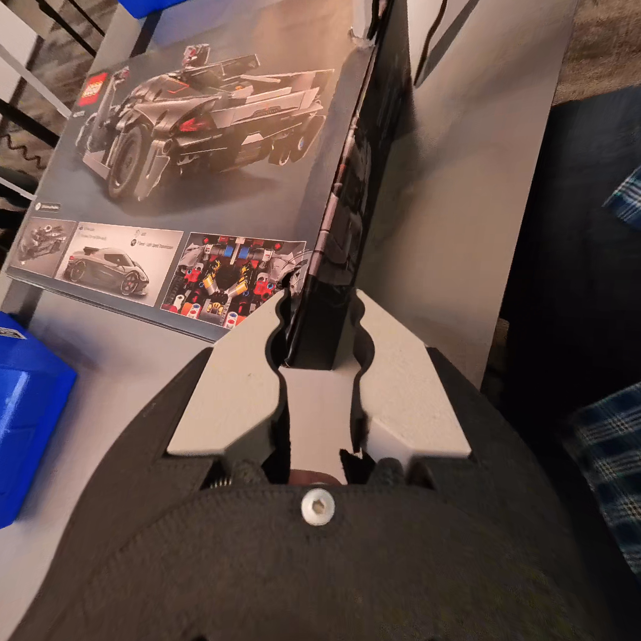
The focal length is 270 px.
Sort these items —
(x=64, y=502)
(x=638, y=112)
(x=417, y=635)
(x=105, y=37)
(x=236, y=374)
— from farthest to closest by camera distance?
1. (x=105, y=37)
2. (x=64, y=502)
3. (x=638, y=112)
4. (x=236, y=374)
5. (x=417, y=635)

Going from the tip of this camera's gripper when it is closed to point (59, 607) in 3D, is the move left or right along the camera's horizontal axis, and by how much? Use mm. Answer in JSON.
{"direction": "left", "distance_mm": 40}

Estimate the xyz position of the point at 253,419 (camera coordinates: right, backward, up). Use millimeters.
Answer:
(-17, -69, -25)

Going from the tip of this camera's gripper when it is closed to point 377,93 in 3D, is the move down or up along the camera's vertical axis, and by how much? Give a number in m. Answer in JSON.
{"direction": "up", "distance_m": 0.131}

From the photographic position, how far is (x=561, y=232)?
203 mm

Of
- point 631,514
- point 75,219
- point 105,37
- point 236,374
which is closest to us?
point 236,374

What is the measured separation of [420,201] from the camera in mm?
203

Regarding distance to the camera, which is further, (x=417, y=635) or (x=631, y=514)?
(x=631, y=514)

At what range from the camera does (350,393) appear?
0.192 metres

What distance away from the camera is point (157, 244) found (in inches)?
8.06

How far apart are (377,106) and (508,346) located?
226mm

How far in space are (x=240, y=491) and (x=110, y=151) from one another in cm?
34.9

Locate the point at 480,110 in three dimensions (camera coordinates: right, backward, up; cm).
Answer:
(11.9, -20.0, 15.6)

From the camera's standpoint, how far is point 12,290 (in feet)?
1.474

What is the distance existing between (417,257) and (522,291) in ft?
0.360

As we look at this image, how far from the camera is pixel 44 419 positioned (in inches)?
11.74

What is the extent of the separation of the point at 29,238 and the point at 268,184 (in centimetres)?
30.7

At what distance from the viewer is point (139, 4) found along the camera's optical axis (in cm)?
45.4

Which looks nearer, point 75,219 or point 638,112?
point 638,112

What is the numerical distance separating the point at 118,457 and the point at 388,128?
0.817 ft

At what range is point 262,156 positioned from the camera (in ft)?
0.597

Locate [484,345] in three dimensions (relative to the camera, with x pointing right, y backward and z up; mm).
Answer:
(102, -167, -15)

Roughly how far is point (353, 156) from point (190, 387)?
6.05 inches

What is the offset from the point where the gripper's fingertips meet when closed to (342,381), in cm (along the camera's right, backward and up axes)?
(1.6, -4.5, -6.0)

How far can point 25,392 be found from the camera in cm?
27.4

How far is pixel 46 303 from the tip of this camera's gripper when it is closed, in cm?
46.8

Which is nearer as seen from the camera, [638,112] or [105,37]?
[638,112]
